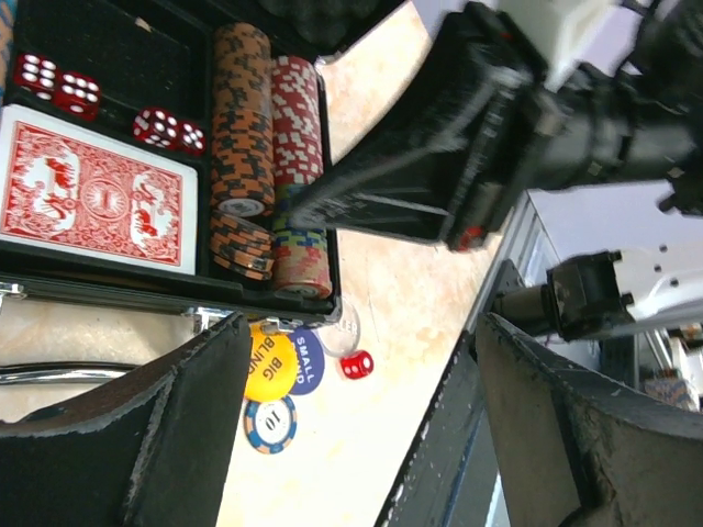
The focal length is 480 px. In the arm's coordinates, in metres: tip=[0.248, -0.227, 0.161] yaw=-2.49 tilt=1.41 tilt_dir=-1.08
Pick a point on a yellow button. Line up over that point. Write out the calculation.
Yellow button: pixel (271, 368)
Spot straight below the gripper: (153, 395)
Error right in the picture ≈ 0.069 m
Error up in the picture ≈ 0.026 m
Picture right, in the arm's axes = (cos(yaw), sin(yaw)) = (cos(-2.49), sin(-2.49)) = (-0.795, -0.606)
Picture up, in the arm's axes = (-sin(yaw), cos(yaw)) = (0.606, -0.795)
Move = error right × picture right + error up × picture up = 0.069 × (-0.795, -0.606) + 0.026 × (0.606, -0.795) = (-0.039, -0.062) m
New position = tip + move = (0.248, -0.227) + (-0.039, -0.062) = (0.209, -0.289) m
Distance to move = √((-0.039)² + (-0.062)²) = 0.073 m
Already lined up (within 0.02 m)? 0.073 ≥ 0.02, so no
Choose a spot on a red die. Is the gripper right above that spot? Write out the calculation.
Red die: pixel (35, 71)
Spot straight below the gripper: (153, 395)
Error right in the picture ≈ -0.099 m
Error up in the picture ≈ 0.126 m
Picture right, in the arm's axes = (cos(yaw), sin(yaw)) = (cos(-2.49), sin(-2.49)) = (-0.795, -0.606)
Picture up, in the arm's axes = (-sin(yaw), cos(yaw)) = (0.606, -0.795)
Move = error right × picture right + error up × picture up = -0.099 × (-0.795, -0.606) + 0.126 × (0.606, -0.795) = (0.155, -0.040) m
New position = tip + move = (0.248, -0.227) + (0.155, -0.040) = (0.403, -0.267) m
Distance to move = √(0.155² + (-0.040)²) = 0.160 m
Lined up (within 0.02 m)? 0.160 ≥ 0.02, so no
